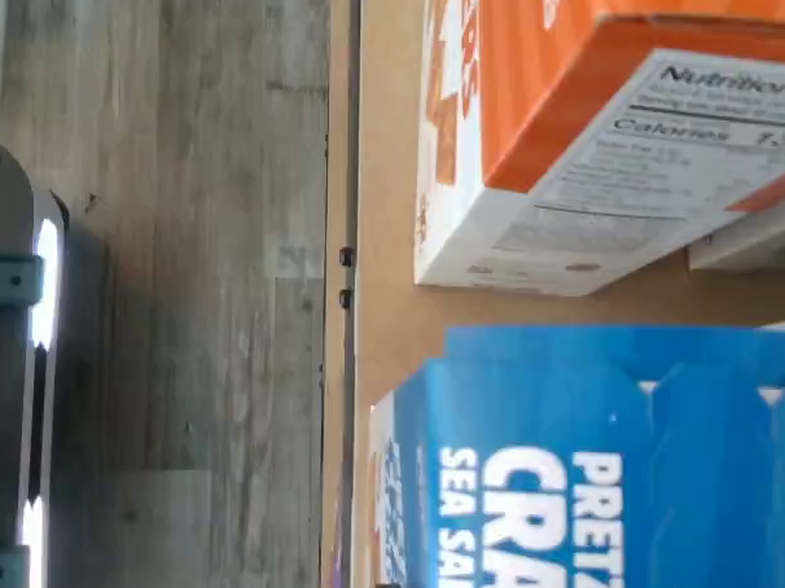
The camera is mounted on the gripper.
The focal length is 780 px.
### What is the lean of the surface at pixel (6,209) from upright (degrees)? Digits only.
85

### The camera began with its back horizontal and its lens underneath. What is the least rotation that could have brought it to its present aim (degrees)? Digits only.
11

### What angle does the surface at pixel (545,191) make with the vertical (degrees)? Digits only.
0

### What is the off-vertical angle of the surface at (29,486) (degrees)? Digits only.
3

